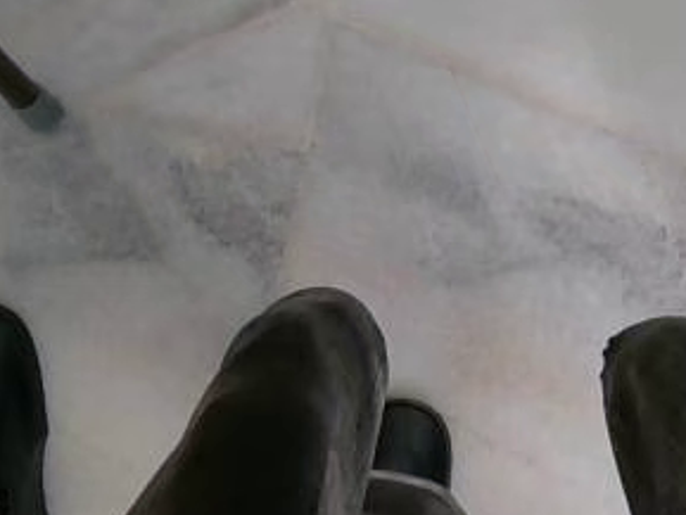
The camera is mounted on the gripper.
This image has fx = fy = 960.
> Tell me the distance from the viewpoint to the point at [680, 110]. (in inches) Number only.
25
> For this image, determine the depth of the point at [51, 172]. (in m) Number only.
0.68
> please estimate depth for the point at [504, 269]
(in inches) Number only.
25
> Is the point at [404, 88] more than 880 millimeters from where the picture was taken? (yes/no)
No
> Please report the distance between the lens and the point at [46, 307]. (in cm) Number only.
68
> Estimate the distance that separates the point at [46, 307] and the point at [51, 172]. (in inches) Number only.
4
